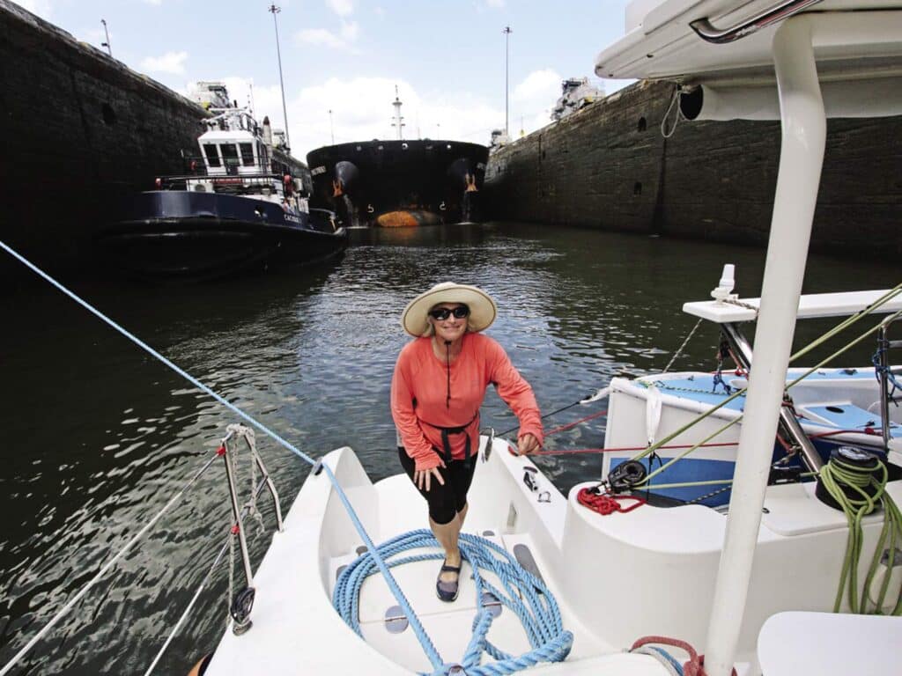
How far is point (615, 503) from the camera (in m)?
1.960
